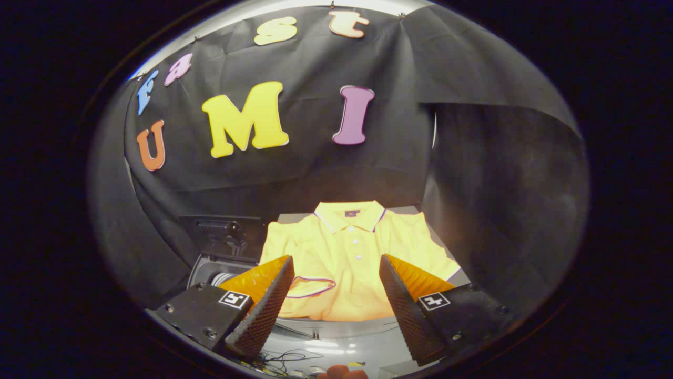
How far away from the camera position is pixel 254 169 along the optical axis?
26.06 inches

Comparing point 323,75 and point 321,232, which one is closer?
point 321,232

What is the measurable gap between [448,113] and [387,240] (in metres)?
0.547

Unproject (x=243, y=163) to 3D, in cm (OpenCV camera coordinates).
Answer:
(-42.4, -14.2, 63.8)

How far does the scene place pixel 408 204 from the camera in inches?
30.24

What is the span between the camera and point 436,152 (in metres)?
0.591

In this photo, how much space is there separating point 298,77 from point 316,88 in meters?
0.090

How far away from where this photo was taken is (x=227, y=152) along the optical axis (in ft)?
1.955

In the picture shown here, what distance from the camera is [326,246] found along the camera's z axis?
316 mm

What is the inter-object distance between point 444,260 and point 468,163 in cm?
40.2

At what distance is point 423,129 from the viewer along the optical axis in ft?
2.018

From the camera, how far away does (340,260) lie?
279mm

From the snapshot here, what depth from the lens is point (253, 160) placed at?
2.101 feet

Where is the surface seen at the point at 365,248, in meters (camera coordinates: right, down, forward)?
(0.045, 0.123, 0.302)

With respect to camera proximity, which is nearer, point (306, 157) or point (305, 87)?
point (305, 87)

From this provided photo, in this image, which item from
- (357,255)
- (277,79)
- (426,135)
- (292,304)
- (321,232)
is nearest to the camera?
(292,304)

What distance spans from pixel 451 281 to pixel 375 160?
23.15 inches
